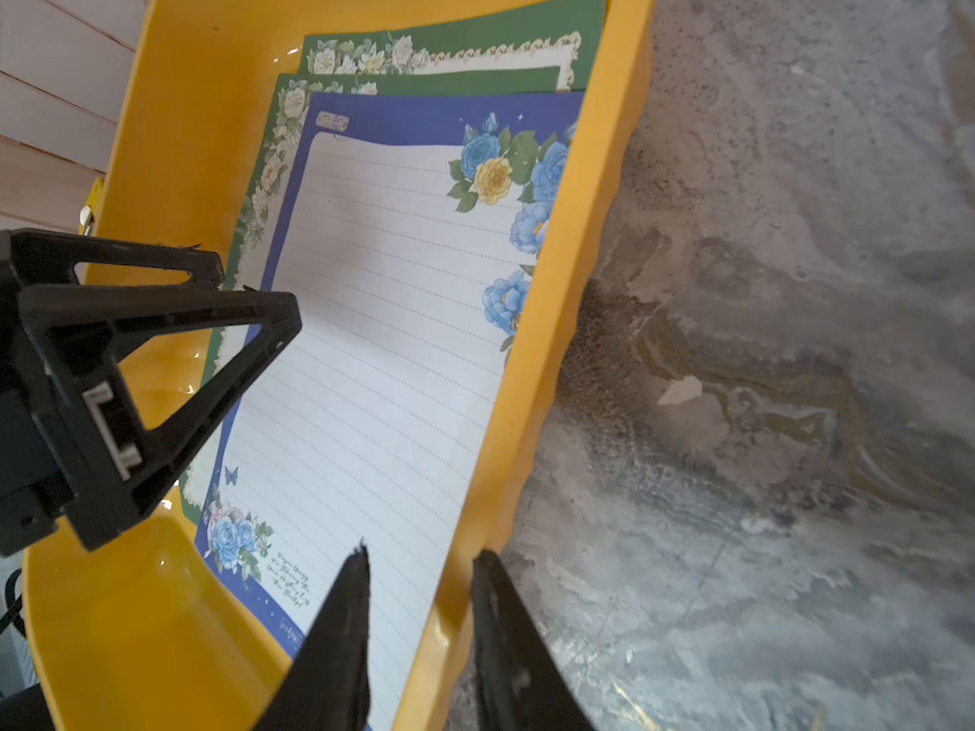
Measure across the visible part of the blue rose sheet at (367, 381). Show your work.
Physical size ≈ 24.6 cm
Opposite edges: (290, 653), (449, 97)
Apparent size = √((449 − 290)² + (653 − 97)²) = 578 px
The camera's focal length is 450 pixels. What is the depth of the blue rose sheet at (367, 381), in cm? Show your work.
Depth = focal length × physical size / apparent size = 450 × 24.6 / 578 = 19.2 cm
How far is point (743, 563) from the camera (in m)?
0.127
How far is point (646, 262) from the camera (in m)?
0.149
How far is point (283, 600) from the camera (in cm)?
21.7
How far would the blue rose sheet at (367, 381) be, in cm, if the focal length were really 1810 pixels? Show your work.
Depth = focal length × physical size / apparent size = 1810 × 24.6 / 578 = 77.0 cm
